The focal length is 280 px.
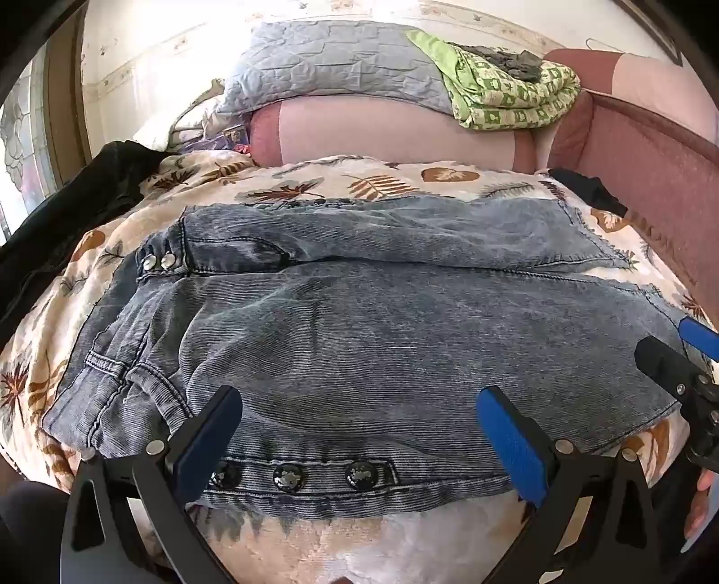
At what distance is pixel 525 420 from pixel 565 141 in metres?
0.897

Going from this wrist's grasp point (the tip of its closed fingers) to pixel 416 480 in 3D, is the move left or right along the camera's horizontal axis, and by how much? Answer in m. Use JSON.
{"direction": "right", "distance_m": 0.025}

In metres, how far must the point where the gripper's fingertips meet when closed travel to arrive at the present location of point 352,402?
0.013

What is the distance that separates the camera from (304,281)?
20.7cm

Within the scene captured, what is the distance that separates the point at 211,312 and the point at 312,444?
0.117 metres

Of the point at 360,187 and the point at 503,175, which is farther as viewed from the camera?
the point at 503,175

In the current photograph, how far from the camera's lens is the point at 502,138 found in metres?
0.553

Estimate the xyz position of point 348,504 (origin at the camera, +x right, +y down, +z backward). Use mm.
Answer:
(-4, 84, -98)

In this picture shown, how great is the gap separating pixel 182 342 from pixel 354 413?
109 millimetres

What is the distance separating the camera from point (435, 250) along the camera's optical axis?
216 millimetres

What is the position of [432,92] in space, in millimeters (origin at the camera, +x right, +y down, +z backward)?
(175, -516, -491)

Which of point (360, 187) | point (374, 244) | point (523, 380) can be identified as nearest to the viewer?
point (523, 380)

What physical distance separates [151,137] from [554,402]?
37.84 inches

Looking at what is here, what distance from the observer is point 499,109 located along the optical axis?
46.4 cm

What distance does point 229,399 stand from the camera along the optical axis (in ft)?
0.299

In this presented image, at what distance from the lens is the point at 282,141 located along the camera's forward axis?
572mm

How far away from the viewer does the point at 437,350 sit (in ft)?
0.543

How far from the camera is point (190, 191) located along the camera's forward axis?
15.70 inches

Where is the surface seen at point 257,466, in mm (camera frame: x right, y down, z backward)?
(-45, 71, -103)

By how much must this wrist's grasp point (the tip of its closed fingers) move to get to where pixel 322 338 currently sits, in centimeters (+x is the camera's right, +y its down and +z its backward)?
(-2.2, -1.7, -3.6)

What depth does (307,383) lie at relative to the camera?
139mm

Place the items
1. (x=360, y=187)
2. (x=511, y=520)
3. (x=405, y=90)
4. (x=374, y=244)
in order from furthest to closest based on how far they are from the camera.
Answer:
(x=405, y=90) > (x=360, y=187) > (x=374, y=244) > (x=511, y=520)

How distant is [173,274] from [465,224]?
30.1cm

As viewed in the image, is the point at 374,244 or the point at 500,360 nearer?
the point at 500,360

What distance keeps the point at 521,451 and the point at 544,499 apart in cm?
2.5

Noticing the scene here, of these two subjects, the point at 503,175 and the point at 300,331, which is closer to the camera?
the point at 300,331

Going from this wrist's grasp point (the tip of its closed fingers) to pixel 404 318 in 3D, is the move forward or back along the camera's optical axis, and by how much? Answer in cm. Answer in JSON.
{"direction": "forward", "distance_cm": 5.6}
